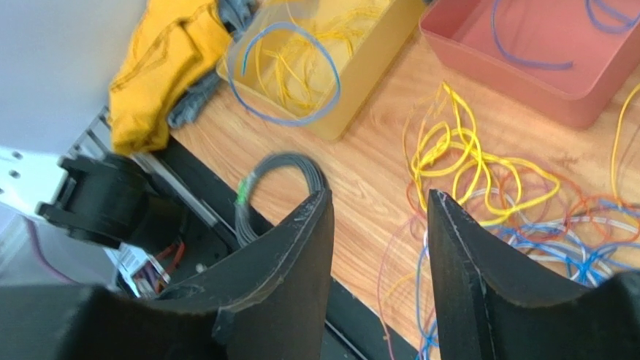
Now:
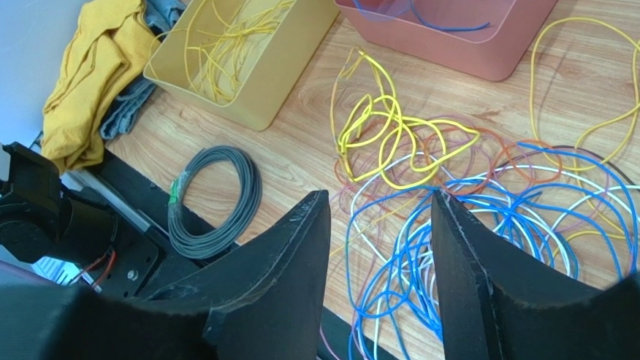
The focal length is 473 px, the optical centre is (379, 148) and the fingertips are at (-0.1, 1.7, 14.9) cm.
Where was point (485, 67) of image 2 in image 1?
[566, 111]
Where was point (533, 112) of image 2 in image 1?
[613, 166]
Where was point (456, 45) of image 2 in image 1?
[539, 85]
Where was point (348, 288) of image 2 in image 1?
[416, 314]
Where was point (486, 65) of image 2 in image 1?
[567, 109]
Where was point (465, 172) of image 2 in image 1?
[539, 217]
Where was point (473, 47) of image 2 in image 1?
[556, 89]
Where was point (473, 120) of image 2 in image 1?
[551, 165]
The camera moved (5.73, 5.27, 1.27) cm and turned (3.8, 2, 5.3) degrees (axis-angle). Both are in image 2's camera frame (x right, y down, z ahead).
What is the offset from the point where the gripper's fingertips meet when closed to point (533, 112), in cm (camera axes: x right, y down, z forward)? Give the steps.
In image 1: (613, 166)
Lens distortion: small
With the camera's turn undone = (613, 166) rotated by (-3.8, -2, -5.3) degrees = (596, 176)
Shift in y = 176 − 112 = 64 px
Pixels from centre = 176 − 148 = 28 px
Depth = (focal length × move down − pixels from centre × move ahead) / shift = (473 × 5.27 − 28 × 1.27) / 64 = (2492.71 − 35.56) / 64 = 2457.15 / 64 = 38.4 cm
Right of the camera = (x − centre x) × depth / focal length = (533 − 379) × 38.4 / 473 = 12.5 cm
Down from the camera = (y − centre y) × depth / focal length = (112 − 148) × 38.4 / 473 = -2.9 cm
From the fingertips = (right, down, depth) − fingertips = (12.5, -2.9, 38.4) − (-0.1, 1.7, 14.9) = (12.6, -4.6, 23.5) cm
Between the fingers? no
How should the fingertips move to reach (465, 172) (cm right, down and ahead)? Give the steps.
In image 1: (539, 217)
Lens distortion: small
With the camera's turn undone = (539, 217) rotated by (-3.8, -2, -5.3) degrees = (530, 234)
Shift in x = 530 − 465 = 65 px
Pixels from centre = 530 − 379 = 151 px
Depth = (focal length × move right − pixels from centre × move ahead) / shift = (473 × 5.73 − 151 × 1.27) / 65 = (2710.29 − 191.77) / 65 = 2518.52 / 65 = 38.7 cm
Right of the camera = (x − centre x) × depth / focal length = (465 − 379) × 38.7 / 473 = 7.0 cm
Down from the camera = (y − centre y) × depth / focal length = (172 − 148) × 38.7 / 473 = 2.0 cm
From the fingertips = (right, down, depth) − fingertips = (7.0, 2.0, 38.7) − (-0.1, 1.7, 14.9) = (7.1, 0.3, 23.8) cm
Between the fingers? no
